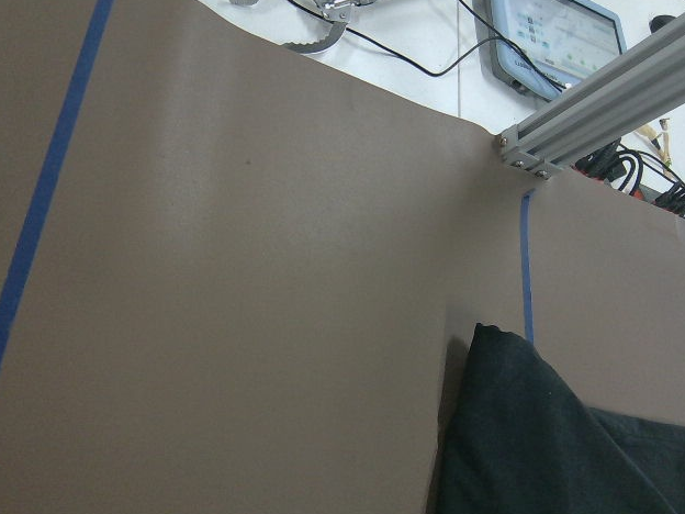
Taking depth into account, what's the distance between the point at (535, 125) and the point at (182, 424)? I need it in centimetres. 40 cm.
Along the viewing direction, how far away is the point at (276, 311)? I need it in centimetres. 36 cm.
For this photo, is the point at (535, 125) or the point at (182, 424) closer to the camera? The point at (182, 424).
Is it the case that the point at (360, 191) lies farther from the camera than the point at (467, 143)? No.
